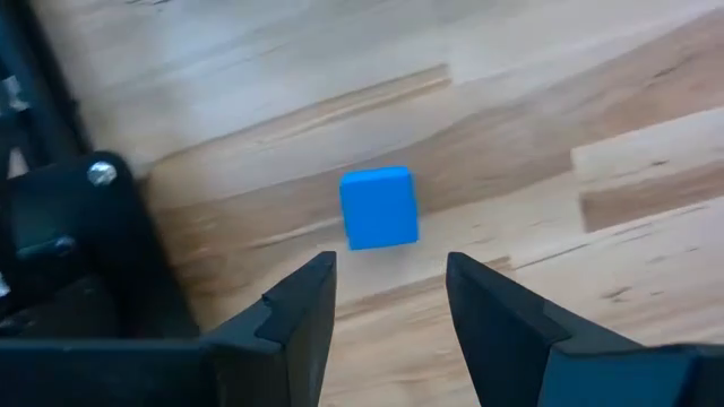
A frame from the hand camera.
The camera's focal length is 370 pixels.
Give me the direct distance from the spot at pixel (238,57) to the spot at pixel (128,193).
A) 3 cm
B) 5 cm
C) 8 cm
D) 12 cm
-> C) 8 cm
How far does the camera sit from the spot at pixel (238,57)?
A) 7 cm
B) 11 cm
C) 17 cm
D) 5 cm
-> C) 17 cm
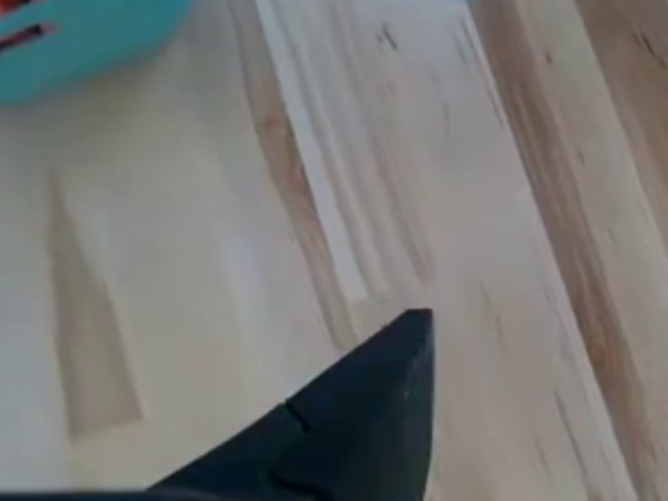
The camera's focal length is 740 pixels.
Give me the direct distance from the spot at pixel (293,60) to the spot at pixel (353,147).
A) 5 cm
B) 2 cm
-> A) 5 cm
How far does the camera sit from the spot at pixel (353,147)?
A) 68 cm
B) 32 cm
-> B) 32 cm
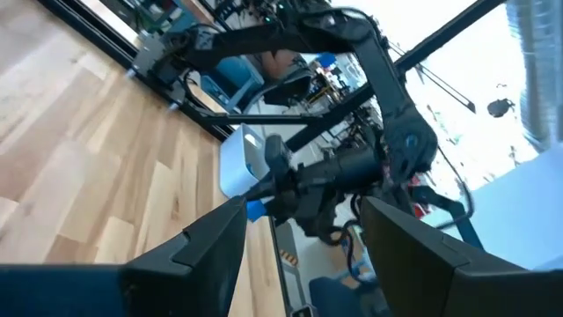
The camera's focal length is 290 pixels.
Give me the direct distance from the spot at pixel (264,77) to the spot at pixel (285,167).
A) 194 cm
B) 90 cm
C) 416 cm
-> A) 194 cm
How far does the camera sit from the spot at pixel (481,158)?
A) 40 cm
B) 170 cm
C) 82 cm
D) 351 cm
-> D) 351 cm
